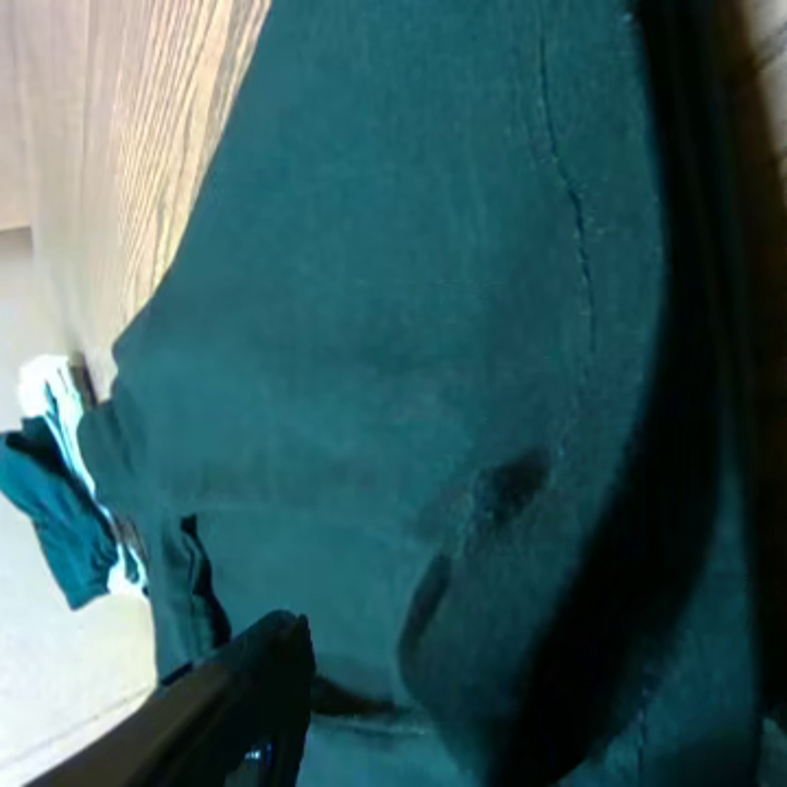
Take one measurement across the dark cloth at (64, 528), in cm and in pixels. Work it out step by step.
True size: about 20.5 cm
Opposite edges: (8, 434), (103, 593)
Size in the image = sqrt((103 - 8)^2 + (593 - 434)^2) = 185 px
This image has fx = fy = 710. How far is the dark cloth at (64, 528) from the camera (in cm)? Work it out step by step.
Distance = focal length * true size / size in the image = 710 * 20.5 / 185 = 78.7 cm
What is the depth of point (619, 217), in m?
0.082
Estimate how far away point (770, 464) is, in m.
0.080
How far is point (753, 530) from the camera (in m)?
0.082
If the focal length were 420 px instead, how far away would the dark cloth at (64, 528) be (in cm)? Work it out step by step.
Distance = focal length * true size / size in the image = 420 * 20.5 / 185 = 46.5 cm
